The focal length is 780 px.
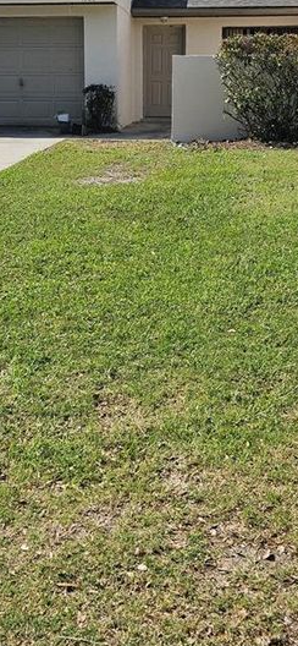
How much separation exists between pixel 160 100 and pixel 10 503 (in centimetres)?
1610

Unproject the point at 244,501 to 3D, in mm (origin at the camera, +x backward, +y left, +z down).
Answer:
(-3294, -397, 736)

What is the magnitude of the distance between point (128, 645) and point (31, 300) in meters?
3.09

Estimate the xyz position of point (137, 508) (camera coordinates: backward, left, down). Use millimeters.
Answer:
(-3271, 49, 763)

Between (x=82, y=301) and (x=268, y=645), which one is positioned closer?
(x=268, y=645)

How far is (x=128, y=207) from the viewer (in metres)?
7.63

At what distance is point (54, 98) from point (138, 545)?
14776 mm

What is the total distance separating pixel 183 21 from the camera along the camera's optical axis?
56.6 ft

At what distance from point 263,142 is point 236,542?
31.6 feet

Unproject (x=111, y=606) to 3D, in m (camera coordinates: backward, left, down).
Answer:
(-2.75, 0.13, 0.98)

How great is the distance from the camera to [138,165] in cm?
1017

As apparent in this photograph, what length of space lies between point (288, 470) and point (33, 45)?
14.7 metres

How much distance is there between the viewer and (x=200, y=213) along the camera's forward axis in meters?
7.35

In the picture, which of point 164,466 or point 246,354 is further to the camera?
point 246,354

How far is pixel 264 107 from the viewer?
1164 centimetres

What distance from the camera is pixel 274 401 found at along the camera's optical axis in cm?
404

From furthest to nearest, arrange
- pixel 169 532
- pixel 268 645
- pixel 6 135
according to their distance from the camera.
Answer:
pixel 6 135 → pixel 169 532 → pixel 268 645

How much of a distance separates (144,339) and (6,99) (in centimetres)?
1334

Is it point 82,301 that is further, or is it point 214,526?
point 82,301

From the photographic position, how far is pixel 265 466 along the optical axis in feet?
11.6

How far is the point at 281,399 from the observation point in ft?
13.3

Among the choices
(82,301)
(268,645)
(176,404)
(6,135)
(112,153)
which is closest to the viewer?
(268,645)

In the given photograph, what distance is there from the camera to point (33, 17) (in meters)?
16.1
